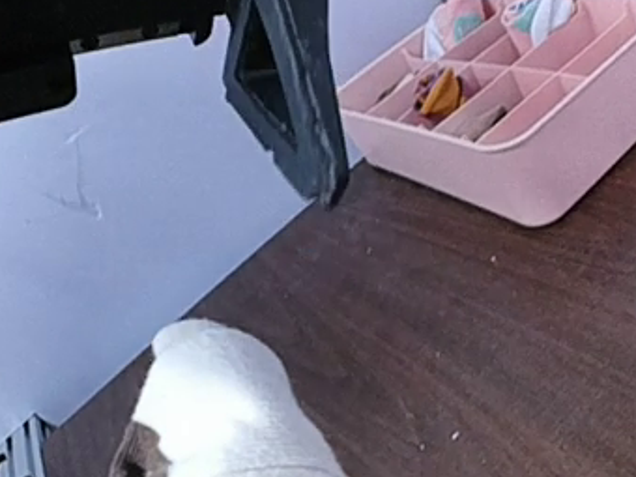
[request] Based on this photo, what's the distance between the surface at (57, 300) and the surface at (582, 408)? A rough figure will do.
[reply] Around 55 cm
[request] What's the straight distance from the surface at (578, 111) over to the surface at (530, 410)? A rough figure will do.
[reply] Around 21 cm
[request] From where this photo was taken, how far away is the surface at (436, 352)? A rough figure will do.
[reply] Around 42 cm
[request] quick check: the surface at (57, 300) or the surface at (530, 410) closer to cam?
[reply] The surface at (530, 410)
[request] Guess how far the surface at (578, 111) is from the lens. A rough figure will do.
[reply] Around 42 cm
[request] I need to know: is the surface at (283, 277) over 100 cm from the camera?
[reply] No
